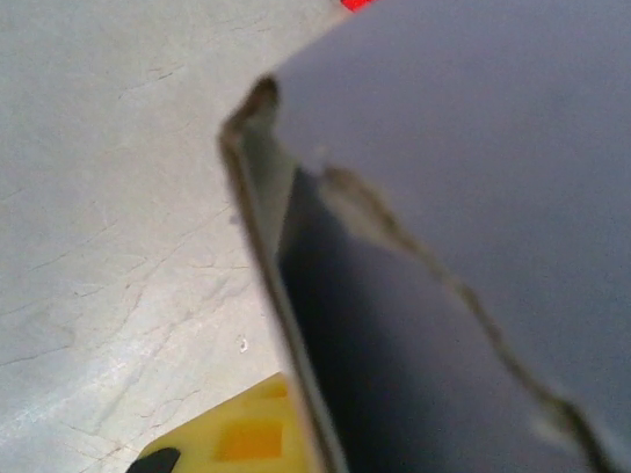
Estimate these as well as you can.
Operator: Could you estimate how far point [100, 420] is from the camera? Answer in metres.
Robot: Close to 0.237m.
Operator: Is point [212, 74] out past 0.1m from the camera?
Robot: Yes
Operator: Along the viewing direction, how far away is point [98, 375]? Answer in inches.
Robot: Depth: 9.2in.
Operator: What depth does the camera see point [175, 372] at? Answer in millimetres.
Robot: That's 263mm.
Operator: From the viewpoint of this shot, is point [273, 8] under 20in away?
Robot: Yes
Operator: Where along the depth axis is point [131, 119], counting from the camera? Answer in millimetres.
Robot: It's 225mm away.
